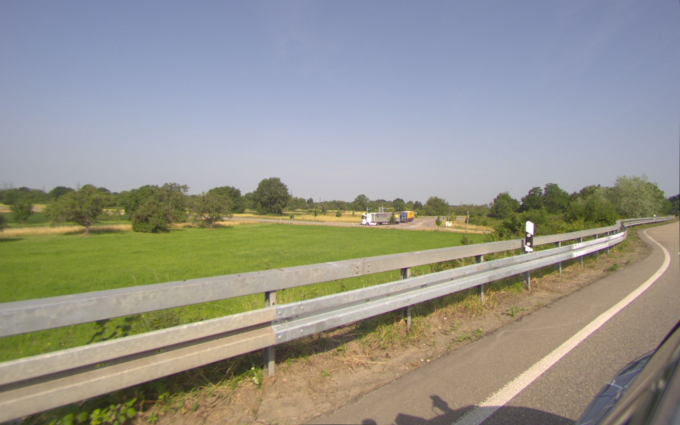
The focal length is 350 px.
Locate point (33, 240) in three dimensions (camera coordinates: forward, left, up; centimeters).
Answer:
(5521, 4741, -483)

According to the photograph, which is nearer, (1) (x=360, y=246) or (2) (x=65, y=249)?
(2) (x=65, y=249)

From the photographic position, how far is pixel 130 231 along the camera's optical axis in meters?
74.4

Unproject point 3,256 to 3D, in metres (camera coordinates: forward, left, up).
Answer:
(37.63, 35.50, -4.97)

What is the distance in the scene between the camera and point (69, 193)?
61795mm

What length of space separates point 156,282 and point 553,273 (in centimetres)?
2844

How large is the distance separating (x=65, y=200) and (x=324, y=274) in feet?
178

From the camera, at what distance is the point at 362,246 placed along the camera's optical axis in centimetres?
5891

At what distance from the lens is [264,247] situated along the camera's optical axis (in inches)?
2134

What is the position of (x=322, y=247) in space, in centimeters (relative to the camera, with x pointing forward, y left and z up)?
(5677, 202, -601)

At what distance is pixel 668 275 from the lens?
804 centimetres

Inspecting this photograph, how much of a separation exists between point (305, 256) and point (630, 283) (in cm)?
3925

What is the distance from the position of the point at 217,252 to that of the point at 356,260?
18986mm

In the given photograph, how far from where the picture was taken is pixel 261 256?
44.2 meters

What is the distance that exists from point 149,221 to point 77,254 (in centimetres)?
3275

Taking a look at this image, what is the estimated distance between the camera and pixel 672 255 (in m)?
11.9

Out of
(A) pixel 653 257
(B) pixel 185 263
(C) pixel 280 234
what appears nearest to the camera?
(A) pixel 653 257

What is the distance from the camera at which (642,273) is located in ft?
27.2

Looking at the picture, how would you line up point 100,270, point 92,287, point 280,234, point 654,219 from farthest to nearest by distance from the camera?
point 280,234 > point 654,219 > point 100,270 > point 92,287

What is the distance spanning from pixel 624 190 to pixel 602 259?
53.8 meters

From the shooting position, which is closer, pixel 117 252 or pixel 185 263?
pixel 185 263

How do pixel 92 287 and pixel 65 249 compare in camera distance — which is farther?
pixel 65 249

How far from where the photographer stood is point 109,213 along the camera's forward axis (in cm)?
6800
